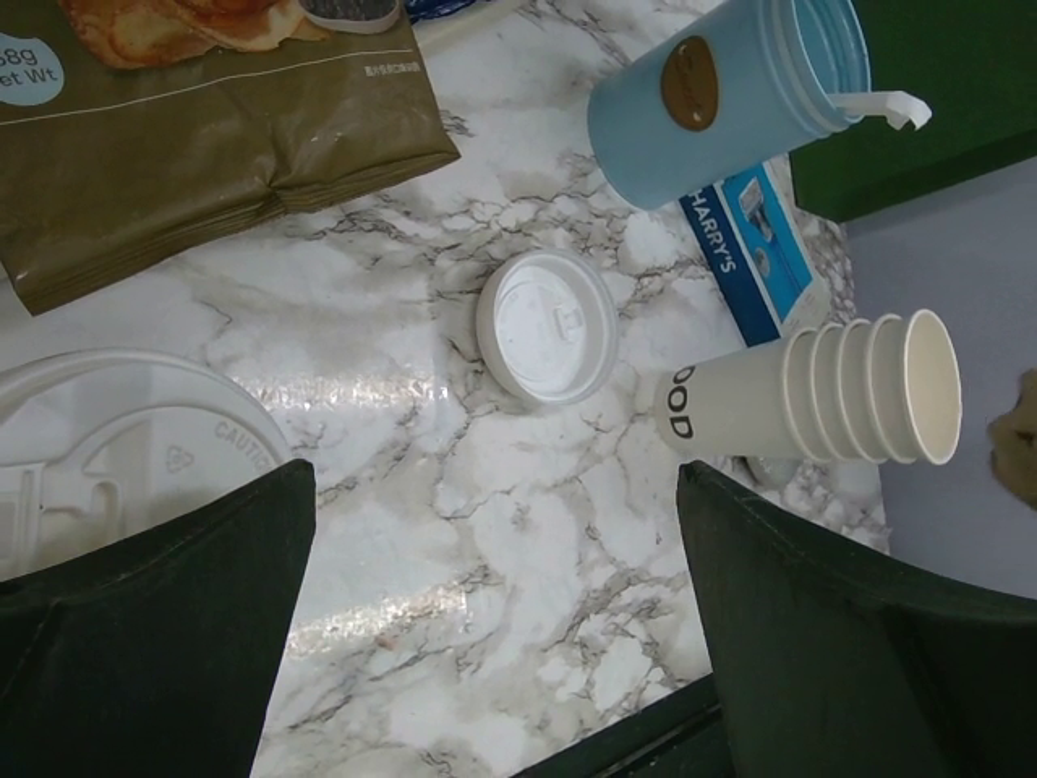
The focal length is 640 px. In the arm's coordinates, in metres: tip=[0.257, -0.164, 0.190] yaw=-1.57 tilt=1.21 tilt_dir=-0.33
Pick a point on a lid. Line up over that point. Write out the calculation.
Lid: at (545, 316)
Spot straight below the gripper: (250, 502)
Offset right in the picture: about 0.150 m
Offset up in the picture: about 0.112 m
Picture right, in the arm's axes = (cos(yaw), sin(yaw)) = (cos(-1.57), sin(-1.57)) = (0.001, -1.000)
Picture up, in the arm's axes = (-sin(yaw), cos(yaw)) = (1.000, 0.001)
Move = offset right * picture right + offset up * picture up = 0.150 * (0.001, -1.000) + 0.112 * (1.000, 0.001) = (0.112, -0.150) m
New position = tip + move = (0.257, -0.164) + (0.112, -0.150) = (0.369, -0.314) m
Distance to move = sqrt(0.112^2 + (-0.150)^2) = 0.187 m
Already lined up (within 0.02 m)? 0.187 >= 0.02, so no
